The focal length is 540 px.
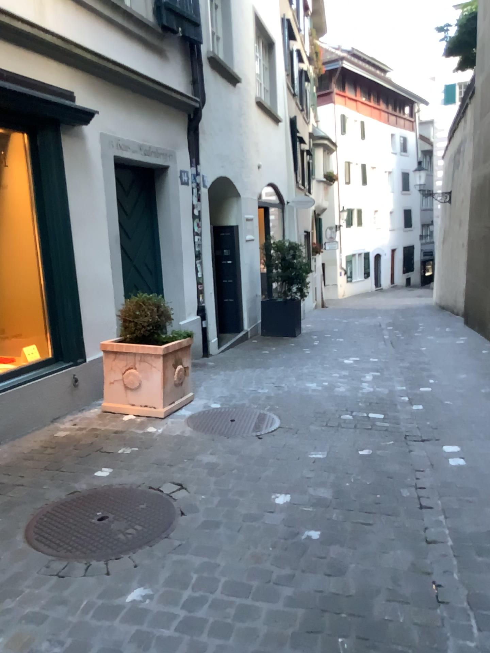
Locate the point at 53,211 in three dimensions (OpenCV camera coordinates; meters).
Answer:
(-1.45, -0.82, 4.11)

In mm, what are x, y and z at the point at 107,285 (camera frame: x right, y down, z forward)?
(-1220, -300, 4820)

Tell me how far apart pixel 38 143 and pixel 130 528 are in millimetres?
2889

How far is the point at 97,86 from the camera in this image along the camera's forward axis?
4500mm

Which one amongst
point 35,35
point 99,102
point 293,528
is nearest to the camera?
point 293,528

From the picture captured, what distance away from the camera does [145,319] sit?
4203mm

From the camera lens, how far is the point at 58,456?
11.0 feet

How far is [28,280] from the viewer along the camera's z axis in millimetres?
4500

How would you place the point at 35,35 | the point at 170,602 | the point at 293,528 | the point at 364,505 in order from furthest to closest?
the point at 35,35 > the point at 364,505 > the point at 293,528 > the point at 170,602

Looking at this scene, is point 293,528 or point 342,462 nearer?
point 293,528

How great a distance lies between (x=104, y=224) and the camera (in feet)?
15.6

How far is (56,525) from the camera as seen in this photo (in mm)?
2518

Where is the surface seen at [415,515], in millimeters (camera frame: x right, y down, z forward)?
(811, 924, 2545)

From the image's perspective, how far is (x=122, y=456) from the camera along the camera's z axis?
11.0 feet

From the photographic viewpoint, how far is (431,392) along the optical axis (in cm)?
484

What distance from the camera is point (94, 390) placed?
448cm

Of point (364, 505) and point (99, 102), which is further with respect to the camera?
point (99, 102)

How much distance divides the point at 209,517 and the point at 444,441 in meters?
1.80

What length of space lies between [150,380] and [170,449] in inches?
30.2

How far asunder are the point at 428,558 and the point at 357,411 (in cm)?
215

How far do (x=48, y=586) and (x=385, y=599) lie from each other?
1.24m

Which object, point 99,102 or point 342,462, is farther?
point 99,102

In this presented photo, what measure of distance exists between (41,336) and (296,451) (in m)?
2.51
